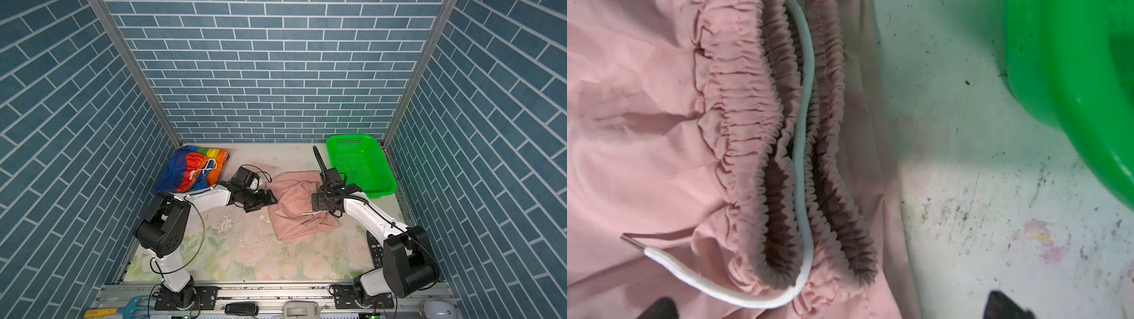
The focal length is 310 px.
Determine if the end effector, advanced 5 cm along its pointing direction, would still be short of the white drawstring at x=802, y=111.
yes
whats the distance to the waistband at x=728, y=101 from the gripper fingers
Tell me briefly.
8.5 cm in a straight line.
left/right distance from the fingertips to the white drawstring at x=802, y=111
Tell me briefly.
It's 0.8 cm left.
